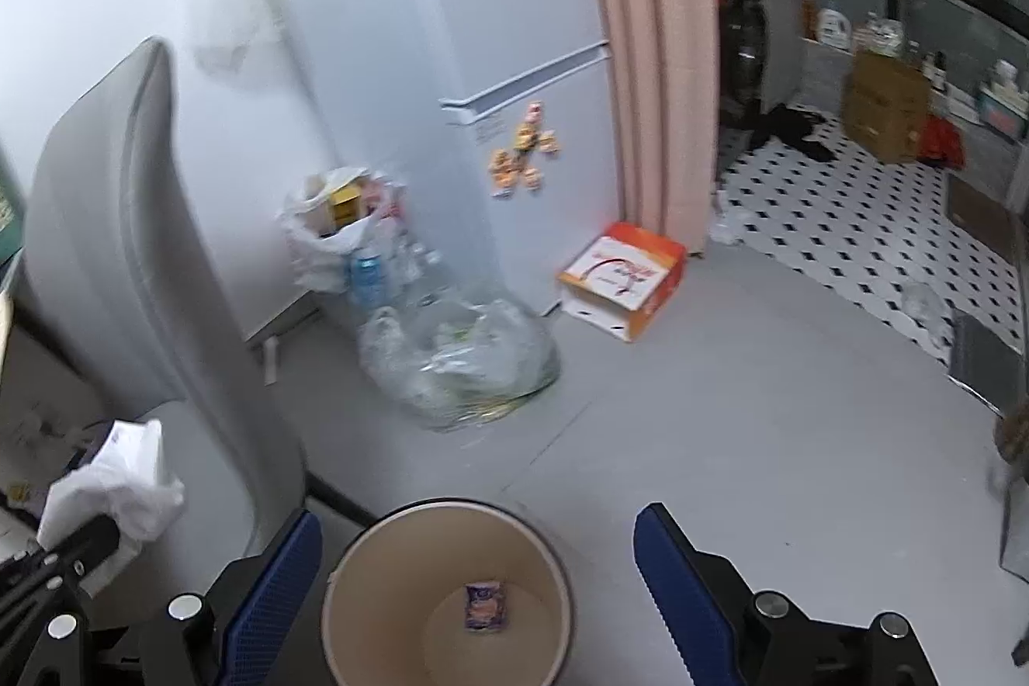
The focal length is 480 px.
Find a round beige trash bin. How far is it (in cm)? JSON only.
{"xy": [417, 674], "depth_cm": 53.9}
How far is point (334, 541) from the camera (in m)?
0.894
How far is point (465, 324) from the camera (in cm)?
90.2
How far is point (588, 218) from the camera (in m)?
1.062
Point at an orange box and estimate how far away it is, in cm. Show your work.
Pixel: (628, 271)
Edges: (578, 257), (666, 299)
Span in pixels = √((666 − 578)² + (299 − 257)²) = 98 px
Physical span ≈ 22.9 cm
Distance from the camera = focal length × physical span ÷ span in pixels = 480 × 22.9 ÷ 98 = 112.2 cm
